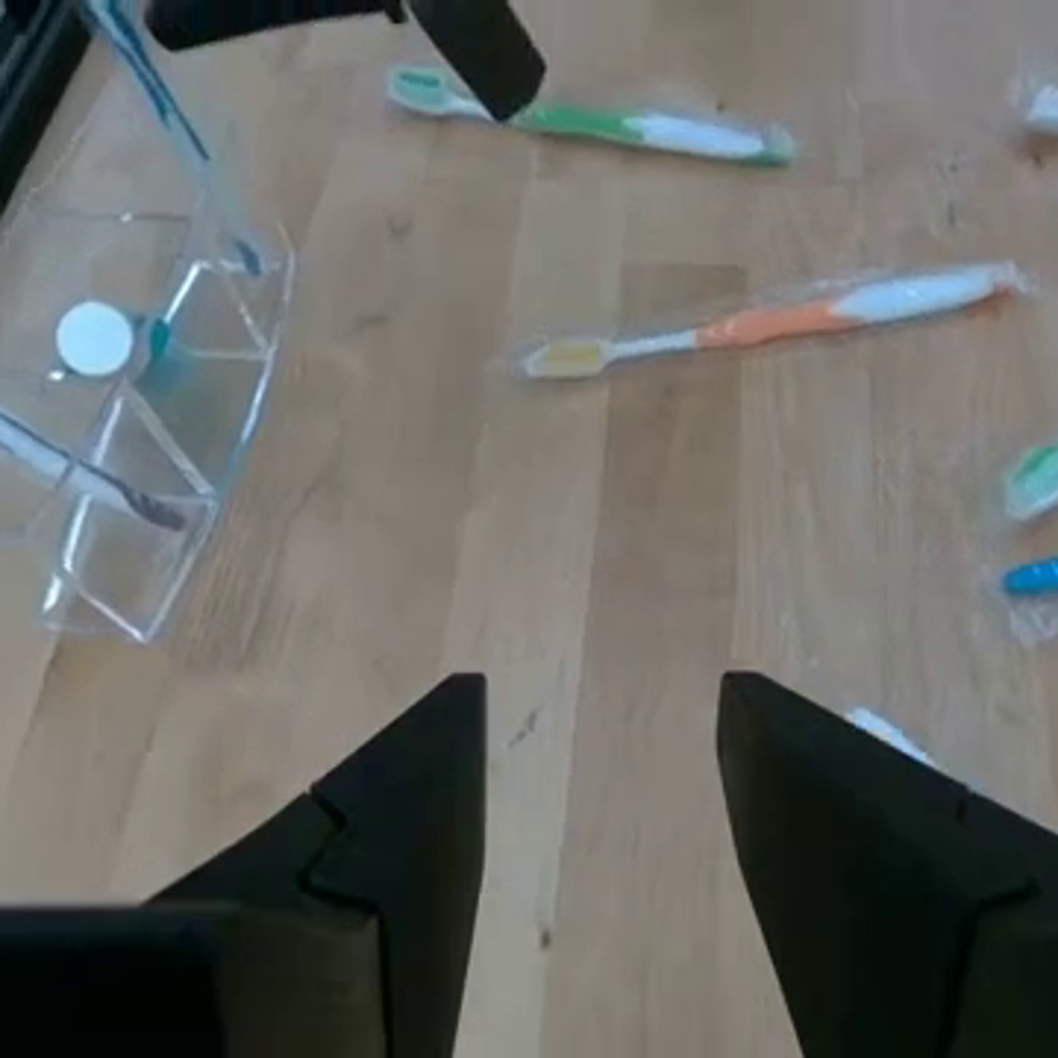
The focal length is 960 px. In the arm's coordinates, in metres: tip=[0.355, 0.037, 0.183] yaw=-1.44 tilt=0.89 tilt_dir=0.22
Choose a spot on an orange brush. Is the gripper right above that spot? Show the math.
Orange brush: pixel (783, 312)
Going straight down, the gripper lands at: (626, 943)
Offset right in the image ≈ 0.073 m
Offset up in the image ≈ 0.214 m
Image right, in the arm's axes = (cos(yaw), sin(yaw)) = (cos(-1.44), sin(-1.44)) = (0.130, -0.991)
Image up, in the arm's axes = (-sin(yaw), cos(yaw)) = (0.991, 0.130)
Move = offset right * image right + offset up * image up = 0.073 * (0.130, -0.991) + 0.214 * (0.991, 0.130) = (0.222, -0.045) m
Goal = tip + move = (0.355, 0.037) + (0.222, -0.045) = (0.577, -0.008) m
Length of the move = sqrt(0.222^2 + (-0.045)^2) = 0.227 m
Lined up (within 0.02 m)? 0.227 >= 0.02, so no
